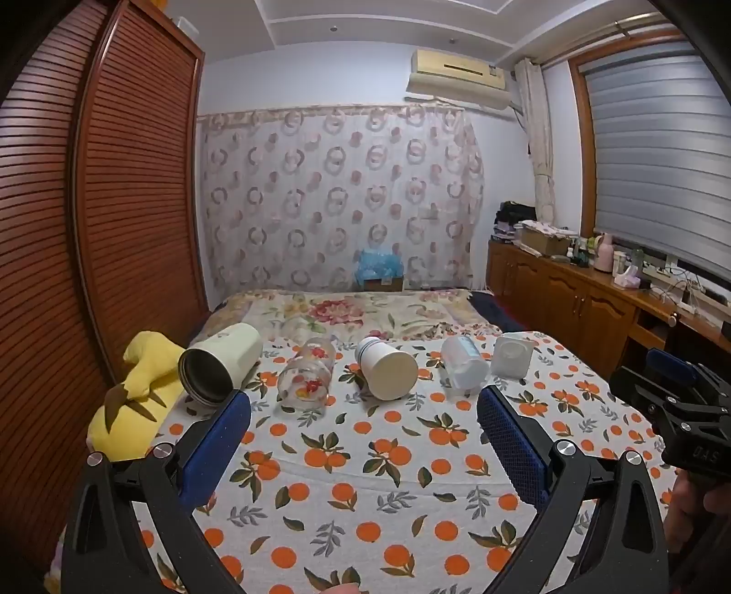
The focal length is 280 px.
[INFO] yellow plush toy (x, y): (137, 393)
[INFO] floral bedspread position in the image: (365, 310)
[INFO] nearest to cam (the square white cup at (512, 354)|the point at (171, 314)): square white cup at (512, 354)
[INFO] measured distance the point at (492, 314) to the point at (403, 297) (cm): 49.5
